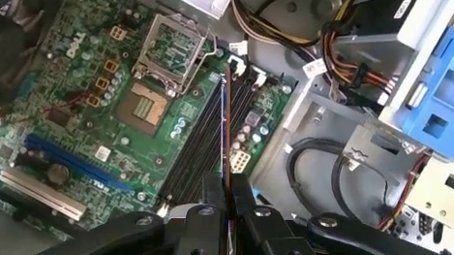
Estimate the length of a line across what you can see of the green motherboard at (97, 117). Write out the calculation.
True size ≈ 19.6 cm
Endpoints: (59, 191), (154, 11)
Apparent size = √((154 - 59)² + (191 - 11)²) = 204 px
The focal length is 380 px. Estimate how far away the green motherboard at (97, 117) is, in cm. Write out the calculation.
Depth = focal length · true size / apparent size = 380 · 19.6 / 204 = 36.5 cm
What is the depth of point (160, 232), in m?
0.11
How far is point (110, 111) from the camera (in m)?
0.36
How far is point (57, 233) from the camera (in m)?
0.37
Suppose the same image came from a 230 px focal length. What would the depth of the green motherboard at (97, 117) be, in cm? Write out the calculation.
Depth = focal length · true size / apparent size = 230 · 19.6 / 204 = 22.1 cm
